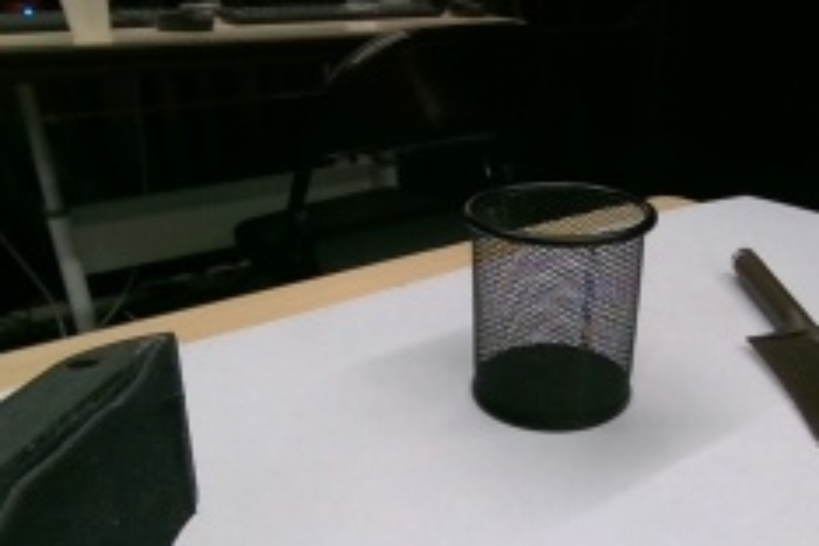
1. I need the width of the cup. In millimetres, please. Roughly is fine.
Roughly 78 mm.
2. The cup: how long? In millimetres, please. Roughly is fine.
Roughly 126 mm.
